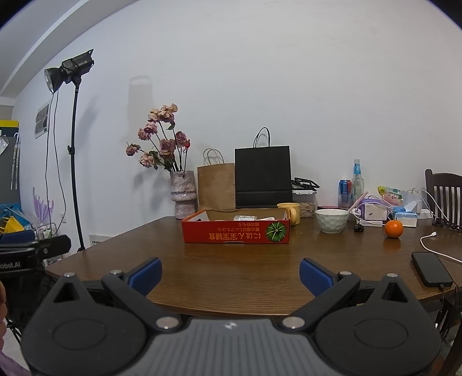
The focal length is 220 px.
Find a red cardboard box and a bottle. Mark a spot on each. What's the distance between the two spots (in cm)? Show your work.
Red cardboard box: at (207, 226), depth ~ 64.4 cm
Bottle: at (358, 182), depth ~ 90.5 cm
Gap across the image ~ 70.7 cm
Depth gap = 90.5 - 64.4 = 26.1 cm
Straight-line distance = sqrt(gap across the image**2 + depth gap**2) = sqrt(70.7**2 + 26.1**2) = 75.4 cm
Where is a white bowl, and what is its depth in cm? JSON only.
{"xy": [331, 219], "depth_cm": 64.5}
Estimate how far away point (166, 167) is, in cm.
104.8
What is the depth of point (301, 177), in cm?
102.1
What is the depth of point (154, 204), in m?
1.24
